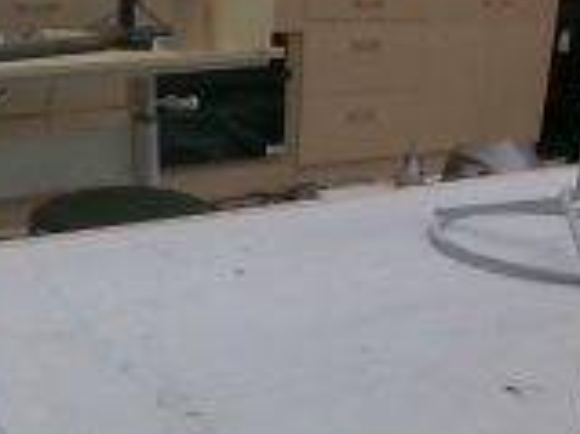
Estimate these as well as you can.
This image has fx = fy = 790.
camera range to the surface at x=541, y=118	3.57 m.
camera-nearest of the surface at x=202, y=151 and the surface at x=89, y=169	The surface at x=89, y=169.
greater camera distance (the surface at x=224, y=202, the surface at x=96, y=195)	The surface at x=224, y=202.
